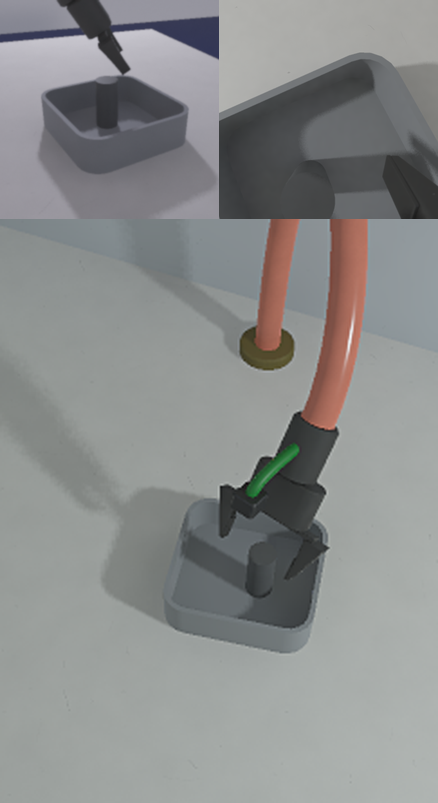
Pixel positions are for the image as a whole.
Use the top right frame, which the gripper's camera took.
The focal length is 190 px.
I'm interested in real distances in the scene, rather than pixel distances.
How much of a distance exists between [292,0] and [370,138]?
19.5 centimetres

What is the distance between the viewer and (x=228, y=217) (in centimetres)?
15.0

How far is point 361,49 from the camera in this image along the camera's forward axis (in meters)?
0.230

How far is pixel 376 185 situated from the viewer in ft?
0.661

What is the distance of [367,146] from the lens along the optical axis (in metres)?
0.208

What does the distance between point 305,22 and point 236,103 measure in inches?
5.08

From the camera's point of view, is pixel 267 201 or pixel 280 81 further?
pixel 280 81

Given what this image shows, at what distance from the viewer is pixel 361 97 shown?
216 millimetres

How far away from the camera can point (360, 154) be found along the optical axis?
0.206m

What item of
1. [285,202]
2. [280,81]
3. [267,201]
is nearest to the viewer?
[285,202]

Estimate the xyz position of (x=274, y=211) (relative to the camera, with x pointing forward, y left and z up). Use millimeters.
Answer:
(189, 56, -105)

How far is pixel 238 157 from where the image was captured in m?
0.195

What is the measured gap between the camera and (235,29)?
0.222 m

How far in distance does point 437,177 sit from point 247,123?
195 mm

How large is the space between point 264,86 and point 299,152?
0.085 meters

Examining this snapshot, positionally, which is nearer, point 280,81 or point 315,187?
point 315,187

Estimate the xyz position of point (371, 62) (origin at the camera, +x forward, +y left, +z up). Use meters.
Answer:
(0.176, -0.039, 0.044)

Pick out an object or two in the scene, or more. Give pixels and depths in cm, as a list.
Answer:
- bin (326, 131): 20.7 cm
